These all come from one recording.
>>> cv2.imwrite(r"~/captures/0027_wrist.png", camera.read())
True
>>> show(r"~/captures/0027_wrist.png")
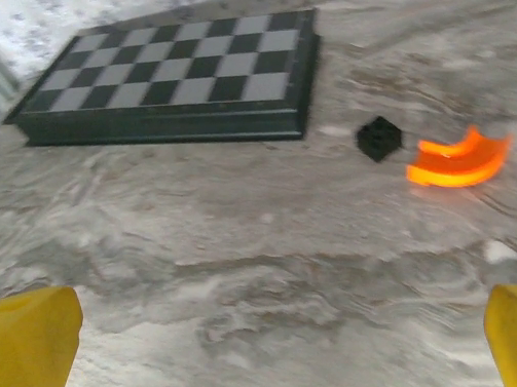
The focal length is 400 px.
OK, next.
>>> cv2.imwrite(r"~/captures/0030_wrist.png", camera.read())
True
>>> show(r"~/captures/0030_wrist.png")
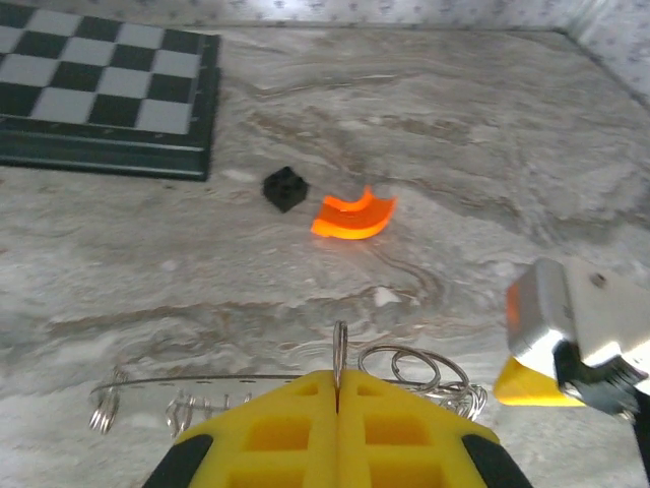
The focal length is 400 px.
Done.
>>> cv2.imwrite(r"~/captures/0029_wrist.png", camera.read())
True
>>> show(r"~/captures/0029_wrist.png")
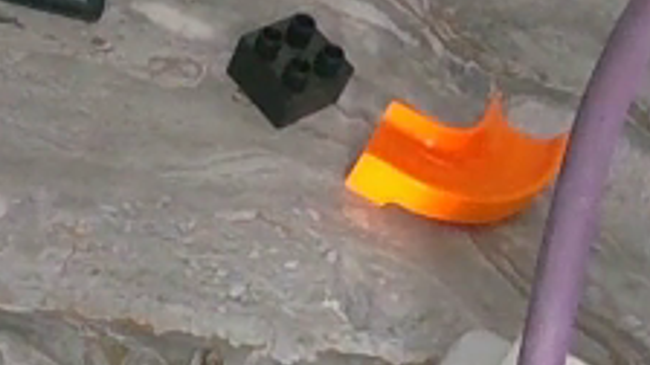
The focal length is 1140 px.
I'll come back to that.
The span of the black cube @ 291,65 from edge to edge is 3.8 cm.
